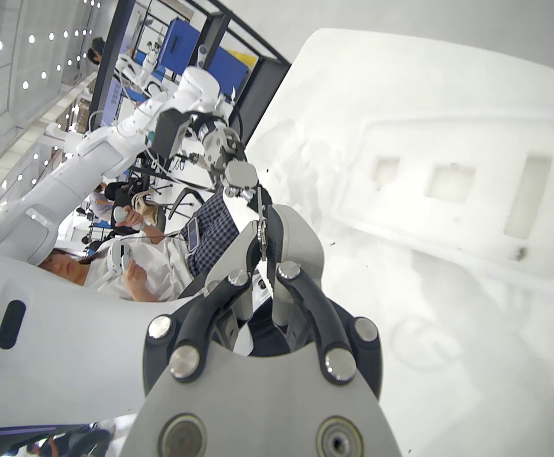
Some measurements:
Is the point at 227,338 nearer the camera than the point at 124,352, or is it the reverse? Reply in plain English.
Checking the point at 227,338 against the point at 124,352, the one with less depth is the point at 227,338.
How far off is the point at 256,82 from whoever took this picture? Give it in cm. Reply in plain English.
Along the camera's viewing axis, the point at 256,82 is 119.2 cm out.
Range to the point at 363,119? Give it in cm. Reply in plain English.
Relative to the camera, the point at 363,119 sits at a depth of 35.7 cm.
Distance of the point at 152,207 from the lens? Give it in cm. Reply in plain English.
Measured from the camera, the point at 152,207 is 194.4 cm away.
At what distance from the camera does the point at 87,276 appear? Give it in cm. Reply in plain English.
The distance between the lens and the point at 87,276 is 80.1 cm.
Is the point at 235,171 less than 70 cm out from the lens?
Yes
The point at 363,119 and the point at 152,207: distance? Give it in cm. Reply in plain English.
The point at 152,207 lies at a distance from the point at 363,119 of about 202.5 cm.
